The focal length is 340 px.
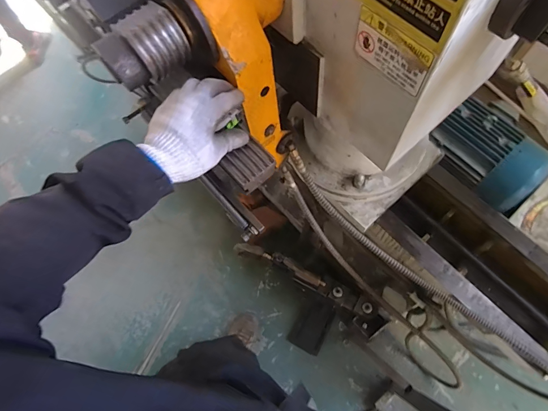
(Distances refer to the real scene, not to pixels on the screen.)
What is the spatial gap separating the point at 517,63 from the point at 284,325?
1232 mm

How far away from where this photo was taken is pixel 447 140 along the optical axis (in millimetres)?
1092

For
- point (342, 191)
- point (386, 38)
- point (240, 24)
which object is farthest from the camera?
point (342, 191)

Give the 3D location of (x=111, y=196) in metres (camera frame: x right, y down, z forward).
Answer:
(-0.188, -0.011, 0.401)

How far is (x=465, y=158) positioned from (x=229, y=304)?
1092 mm

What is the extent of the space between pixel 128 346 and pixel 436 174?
1396 millimetres

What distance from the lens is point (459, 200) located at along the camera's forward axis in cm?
97.7

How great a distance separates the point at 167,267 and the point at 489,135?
4.554ft

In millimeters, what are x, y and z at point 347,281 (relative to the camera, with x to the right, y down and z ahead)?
(291, 299, 1302)

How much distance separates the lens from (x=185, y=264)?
1.58 metres

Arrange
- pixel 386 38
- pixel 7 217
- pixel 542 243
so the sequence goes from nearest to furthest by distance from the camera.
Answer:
pixel 7 217, pixel 386 38, pixel 542 243

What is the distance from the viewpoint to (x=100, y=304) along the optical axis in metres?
1.50

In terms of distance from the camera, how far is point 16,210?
35.8 cm

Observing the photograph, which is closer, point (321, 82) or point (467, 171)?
point (321, 82)

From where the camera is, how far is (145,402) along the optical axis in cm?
29.7

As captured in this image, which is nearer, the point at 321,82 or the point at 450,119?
the point at 321,82

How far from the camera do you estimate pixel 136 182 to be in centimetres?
41.9

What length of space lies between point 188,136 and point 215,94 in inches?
2.96

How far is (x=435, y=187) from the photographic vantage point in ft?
3.35

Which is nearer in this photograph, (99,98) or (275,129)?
(275,129)

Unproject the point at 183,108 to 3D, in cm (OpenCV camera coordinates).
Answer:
(-11.8, -12.8, 45.5)

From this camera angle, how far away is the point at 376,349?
4.592 ft

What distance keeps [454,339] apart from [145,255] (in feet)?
4.58
